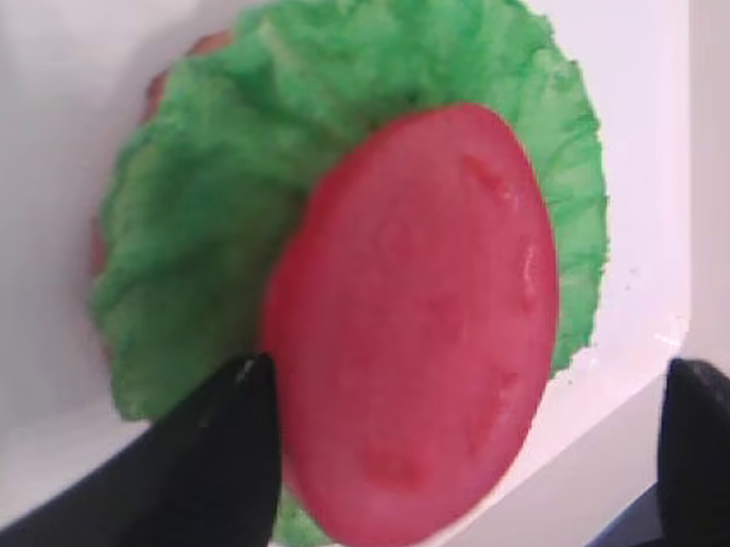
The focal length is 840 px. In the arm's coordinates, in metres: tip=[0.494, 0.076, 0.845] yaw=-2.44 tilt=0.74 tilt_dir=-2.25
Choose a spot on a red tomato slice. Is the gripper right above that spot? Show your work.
Red tomato slice: at (412, 303)
Spot straight below the gripper: (425, 367)
Offset right in the picture ~ -0.001 m
Offset up in the picture ~ 0.010 m
Picture right, in the arm's axes = (cos(yaw), sin(yaw)) = (cos(-2.44), sin(-2.44)) = (-0.764, -0.645)
Picture up, in the arm's axes = (-sin(yaw), cos(yaw)) = (0.645, -0.764)
Move = offset right * picture right + offset up * picture up = -0.001 * (-0.764, -0.645) + 0.010 * (0.645, -0.764) = (0.007, -0.007) m
Target = tip + move = (0.494, 0.076) + (0.007, -0.007) = (0.501, 0.069) m
Distance to move = sqrt(0.007**2 + (-0.007)**2) = 0.010 m
Lined up (within 0.02 m)? 0.010 < 0.02, so yes
